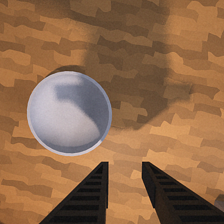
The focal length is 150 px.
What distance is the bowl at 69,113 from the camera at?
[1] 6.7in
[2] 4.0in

[1]

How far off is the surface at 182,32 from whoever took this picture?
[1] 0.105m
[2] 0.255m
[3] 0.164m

[3]

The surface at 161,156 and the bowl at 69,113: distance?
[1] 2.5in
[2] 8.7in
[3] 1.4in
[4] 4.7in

[4]

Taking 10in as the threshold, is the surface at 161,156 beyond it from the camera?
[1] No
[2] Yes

[1]

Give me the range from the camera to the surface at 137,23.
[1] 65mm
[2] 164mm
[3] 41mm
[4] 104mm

[2]

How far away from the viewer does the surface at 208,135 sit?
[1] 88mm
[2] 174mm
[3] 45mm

[2]

